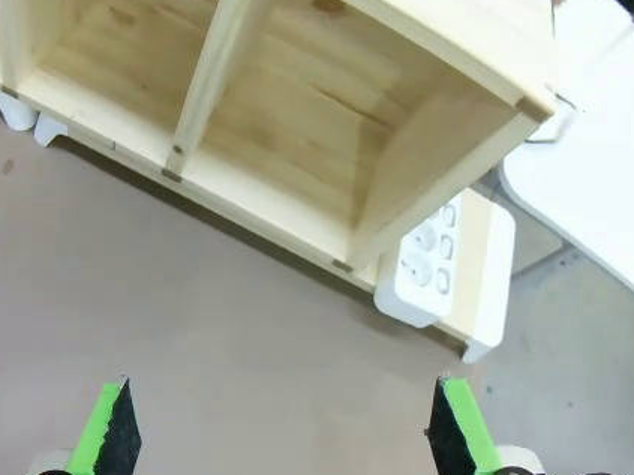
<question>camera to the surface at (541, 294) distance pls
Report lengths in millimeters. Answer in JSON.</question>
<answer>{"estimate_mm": 2032}</answer>
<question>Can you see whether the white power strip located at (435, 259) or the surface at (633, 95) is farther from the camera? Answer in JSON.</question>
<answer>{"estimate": "surface at (633, 95)"}</answer>
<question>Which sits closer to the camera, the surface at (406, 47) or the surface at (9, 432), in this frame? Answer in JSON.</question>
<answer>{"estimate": "surface at (9, 432)"}</answer>
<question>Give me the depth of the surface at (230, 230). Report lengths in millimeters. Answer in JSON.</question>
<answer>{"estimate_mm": 572}</answer>
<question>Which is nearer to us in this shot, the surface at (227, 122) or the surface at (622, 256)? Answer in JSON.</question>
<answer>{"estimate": "surface at (227, 122)"}</answer>
